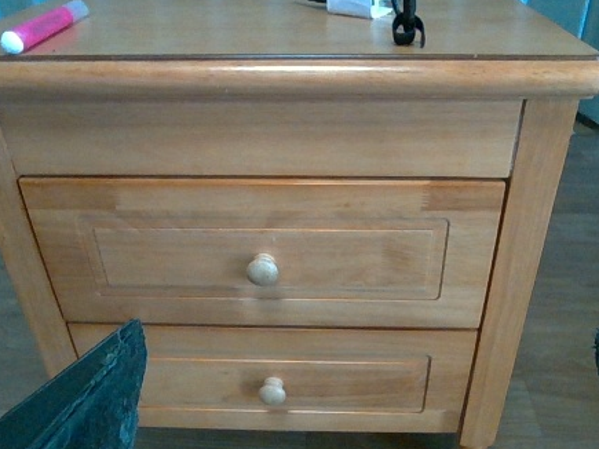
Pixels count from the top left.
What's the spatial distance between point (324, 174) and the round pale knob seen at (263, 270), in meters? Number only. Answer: 0.090
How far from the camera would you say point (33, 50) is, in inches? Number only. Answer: 15.0
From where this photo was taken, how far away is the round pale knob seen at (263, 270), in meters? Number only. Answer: 0.430
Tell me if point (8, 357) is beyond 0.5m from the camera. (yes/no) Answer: Yes
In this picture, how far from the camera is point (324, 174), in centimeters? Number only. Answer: 40.5
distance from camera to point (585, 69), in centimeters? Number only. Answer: 34.4
